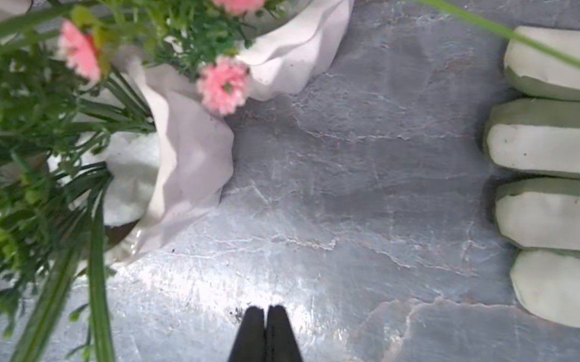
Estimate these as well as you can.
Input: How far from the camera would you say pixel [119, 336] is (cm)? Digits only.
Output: 21.6
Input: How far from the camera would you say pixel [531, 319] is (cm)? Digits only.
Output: 19.9
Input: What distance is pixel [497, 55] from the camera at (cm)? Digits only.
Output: 18.7
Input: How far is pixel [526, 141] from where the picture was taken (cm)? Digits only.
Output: 17.9
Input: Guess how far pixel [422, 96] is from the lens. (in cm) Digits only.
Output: 19.2
